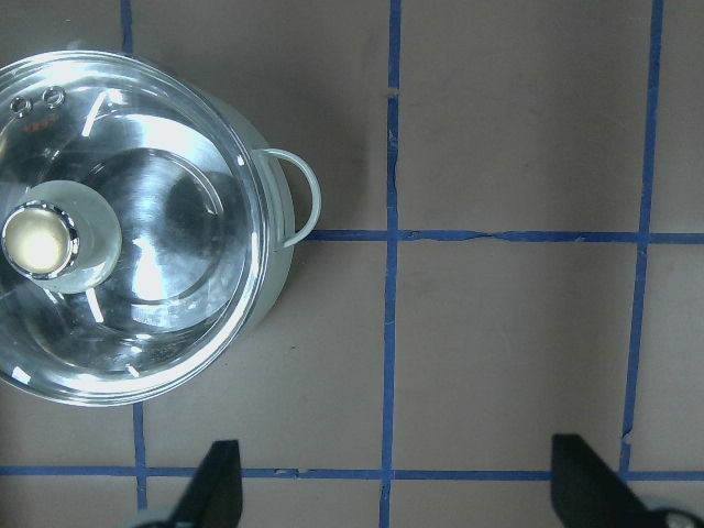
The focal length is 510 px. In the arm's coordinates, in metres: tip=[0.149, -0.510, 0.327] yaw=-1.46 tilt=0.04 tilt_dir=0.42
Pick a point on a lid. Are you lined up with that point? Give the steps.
Lid: at (166, 219)
Spot straight below the gripper: (372, 305)
Offset right in the image ≈ -0.173 m
Offset up in the image ≈ 0.083 m
Image right, in the arm's axes = (cos(yaw), sin(yaw)) = (cos(-1.46), sin(-1.46)) = (0.111, -0.994)
Image up, in the arm's axes = (-sin(yaw), cos(yaw)) = (0.994, 0.111)
Move = offset right × image right + offset up × image up = -0.173 × (0.111, -0.994) + 0.083 × (0.994, 0.111) = (0.063, 0.181) m
New position = tip + move = (0.149, -0.510) + (0.063, 0.181) = (0.212, -0.329) m
Distance to move = √(0.063² + 0.181²) = 0.192 m
Lined up (within 0.02 m)? 0.192 ≥ 0.02, so no
